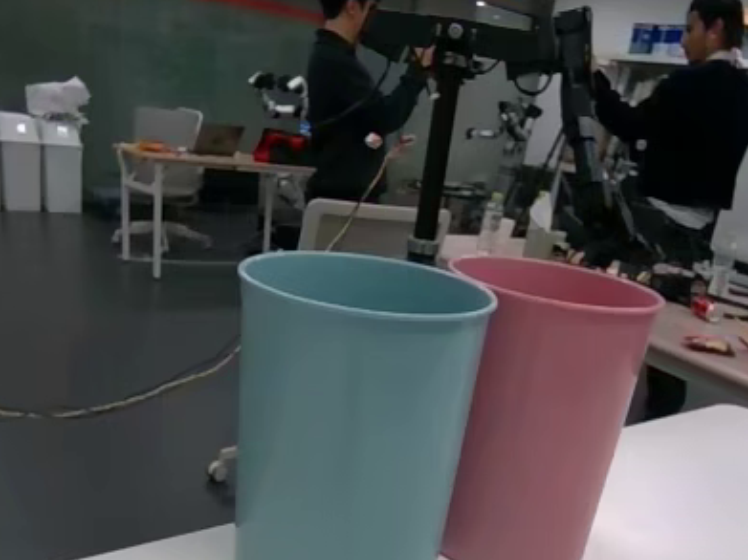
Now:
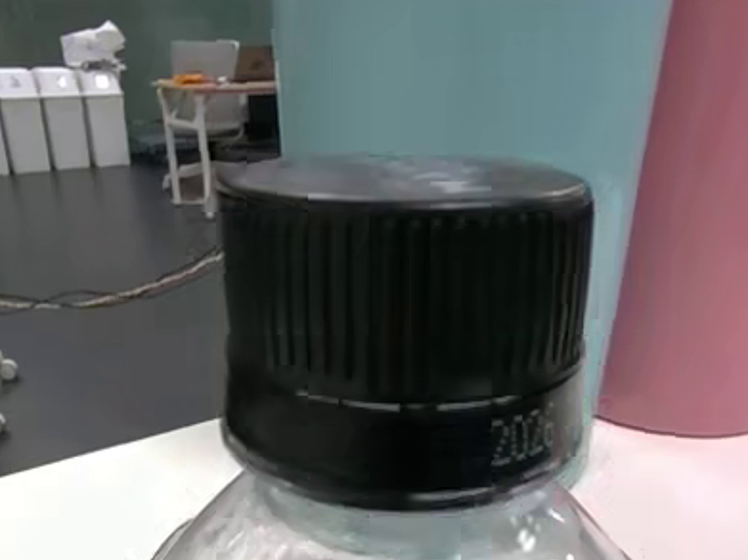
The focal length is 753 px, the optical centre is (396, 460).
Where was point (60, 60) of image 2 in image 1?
[22, 107]
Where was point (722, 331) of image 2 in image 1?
[530, 513]
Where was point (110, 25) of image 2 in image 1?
[76, 81]
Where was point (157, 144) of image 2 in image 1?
[111, 197]
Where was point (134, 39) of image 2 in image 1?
[99, 94]
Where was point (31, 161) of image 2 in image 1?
out of view
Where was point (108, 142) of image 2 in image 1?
[61, 189]
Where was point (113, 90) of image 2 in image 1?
[73, 142]
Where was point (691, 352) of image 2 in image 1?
[510, 524]
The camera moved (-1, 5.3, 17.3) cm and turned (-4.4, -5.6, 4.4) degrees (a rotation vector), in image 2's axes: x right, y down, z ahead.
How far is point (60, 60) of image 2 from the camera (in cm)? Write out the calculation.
In image 1: (22, 107)
Lens distortion: small
Without the rotation = (22, 107) rotated by (4.4, 5.6, -4.4) degrees = (70, 79)
Parallax in y = 79 - 60 = 19 px
Pixels from centre = 79 - 460 = -381 px
Depth = (focal length × move down - pixels from centre × move ahead) / parallax = (753 × 5.3 - (-381) × 17.3) / 19 = (3990.9 - (-6591.3)) / 19 = 10582.2 / 19 = 557.0 cm
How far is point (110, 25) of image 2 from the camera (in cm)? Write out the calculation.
In image 1: (76, 81)
Lens distortion: small
Without the rotation = (76, 81) rotated by (4.4, 5.6, -4.4) degrees = (119, 45)
Parallax in y = 45 - 25 = 20 px
Pixels from centre = 45 - 460 = -415 px
Depth = (focal length × move down - pixels from centre × move ahead) / parallax = (753 × 5.3 - (-415) × 17.3) / 20 = (3990.9 - (-7179.5)) / 20 = 11170.4 / 20 = 558.5 cm
